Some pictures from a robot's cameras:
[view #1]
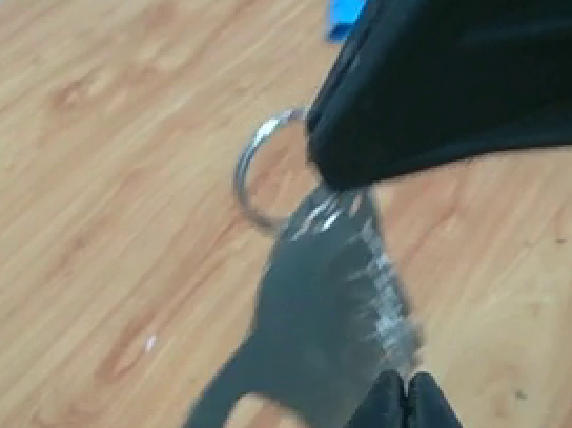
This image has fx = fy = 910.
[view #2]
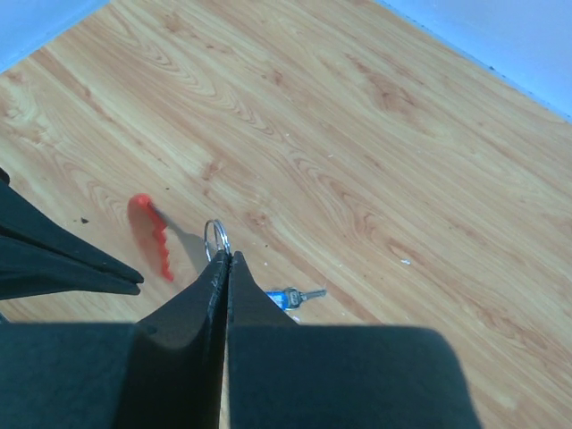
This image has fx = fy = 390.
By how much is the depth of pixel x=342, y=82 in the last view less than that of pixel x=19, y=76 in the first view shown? 148 mm.
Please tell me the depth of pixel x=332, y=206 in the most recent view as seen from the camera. 496 mm.
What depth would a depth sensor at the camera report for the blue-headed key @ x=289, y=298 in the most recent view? 439 mm.
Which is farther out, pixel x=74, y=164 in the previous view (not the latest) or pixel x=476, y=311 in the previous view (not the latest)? Pixel x=74, y=164 in the previous view (not the latest).
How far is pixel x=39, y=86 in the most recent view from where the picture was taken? 494 mm.
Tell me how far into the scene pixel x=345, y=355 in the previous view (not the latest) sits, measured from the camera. 177 mm.
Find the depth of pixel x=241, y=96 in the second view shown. 540 mm.
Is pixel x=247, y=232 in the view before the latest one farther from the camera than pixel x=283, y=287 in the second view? Yep.
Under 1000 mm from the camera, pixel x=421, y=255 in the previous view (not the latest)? Yep.
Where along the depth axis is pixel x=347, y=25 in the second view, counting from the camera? 625 mm.
